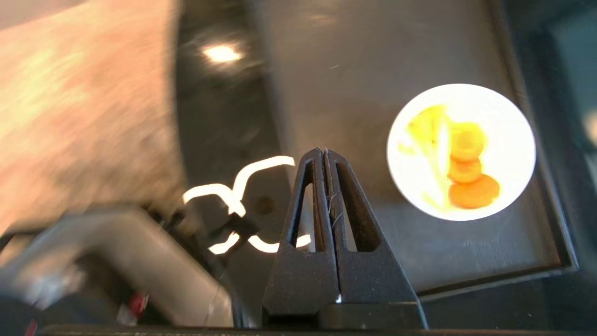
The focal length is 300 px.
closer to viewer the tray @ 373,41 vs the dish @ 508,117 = The dish.
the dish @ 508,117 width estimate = 0.13 metres.
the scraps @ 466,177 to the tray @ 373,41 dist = 0.17 metres.
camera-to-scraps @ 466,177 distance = 0.29 metres.
